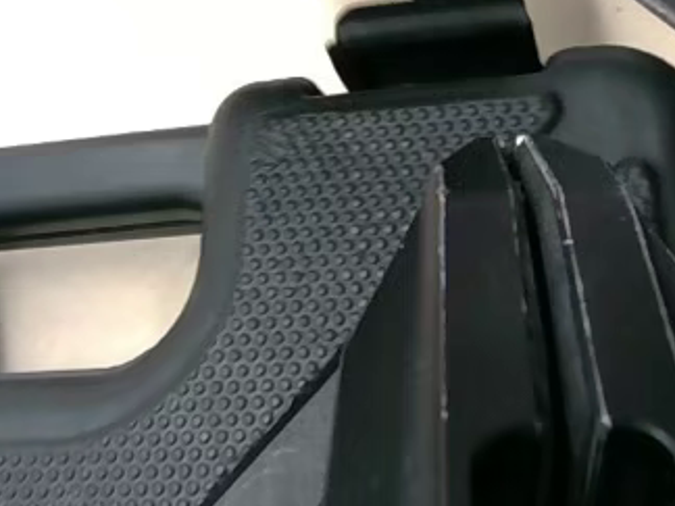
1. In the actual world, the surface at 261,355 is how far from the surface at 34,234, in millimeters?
63mm
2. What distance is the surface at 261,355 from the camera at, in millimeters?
102mm
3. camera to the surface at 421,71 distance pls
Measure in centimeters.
12.4cm
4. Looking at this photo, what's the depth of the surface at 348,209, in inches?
4.1in
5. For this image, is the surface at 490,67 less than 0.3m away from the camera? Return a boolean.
true
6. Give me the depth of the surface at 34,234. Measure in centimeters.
14.8cm
